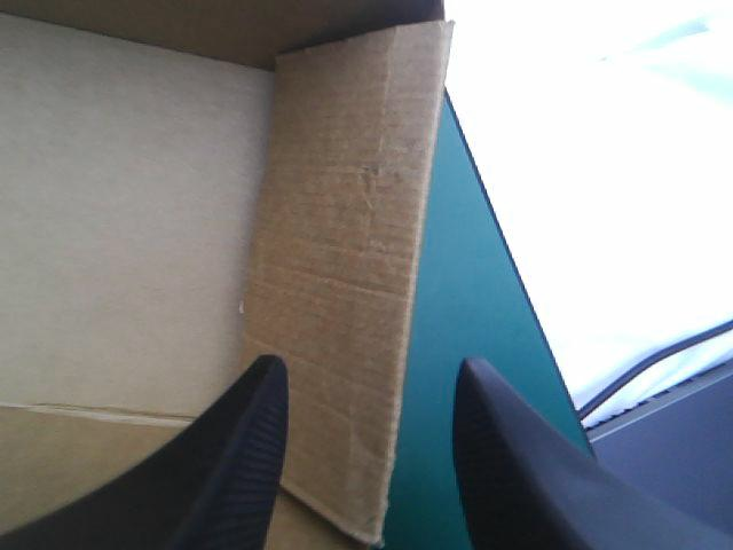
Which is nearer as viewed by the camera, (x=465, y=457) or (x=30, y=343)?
(x=465, y=457)

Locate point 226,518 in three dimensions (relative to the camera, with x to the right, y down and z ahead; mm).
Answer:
(-18, 35, 75)

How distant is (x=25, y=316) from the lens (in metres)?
0.251

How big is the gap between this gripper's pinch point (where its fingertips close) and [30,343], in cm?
19.7

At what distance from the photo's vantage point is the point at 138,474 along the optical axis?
0.243 ft

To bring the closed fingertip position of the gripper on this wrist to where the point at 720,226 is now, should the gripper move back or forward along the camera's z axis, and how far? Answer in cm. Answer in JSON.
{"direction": "forward", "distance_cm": 23.7}

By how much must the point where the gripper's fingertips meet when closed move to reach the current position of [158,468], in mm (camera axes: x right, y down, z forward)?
(-29, -2, -45)

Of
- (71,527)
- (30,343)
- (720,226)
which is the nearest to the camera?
(71,527)

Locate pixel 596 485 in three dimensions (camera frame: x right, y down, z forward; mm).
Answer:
(30, 31, 75)

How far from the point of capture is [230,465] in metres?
0.078

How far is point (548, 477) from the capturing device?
0.076 m

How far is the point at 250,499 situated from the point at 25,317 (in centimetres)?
20.7

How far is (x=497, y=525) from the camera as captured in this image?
90mm

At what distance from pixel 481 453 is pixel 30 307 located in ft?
0.744

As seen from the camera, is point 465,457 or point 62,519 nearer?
point 62,519

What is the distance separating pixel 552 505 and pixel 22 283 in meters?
0.252

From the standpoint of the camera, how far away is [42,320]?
0.826 feet

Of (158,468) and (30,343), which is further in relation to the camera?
(30,343)

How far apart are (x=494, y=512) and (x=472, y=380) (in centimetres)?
2.3

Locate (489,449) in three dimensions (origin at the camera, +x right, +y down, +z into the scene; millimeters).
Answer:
(21, 33, 94)

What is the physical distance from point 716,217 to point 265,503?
35.6 centimetres

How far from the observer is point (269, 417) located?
0.331 feet

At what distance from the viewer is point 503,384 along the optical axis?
0.338ft

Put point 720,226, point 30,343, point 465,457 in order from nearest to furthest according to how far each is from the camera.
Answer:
point 465,457 < point 30,343 < point 720,226

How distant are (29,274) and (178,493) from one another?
0.220 m

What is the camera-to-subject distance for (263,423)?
0.097 meters
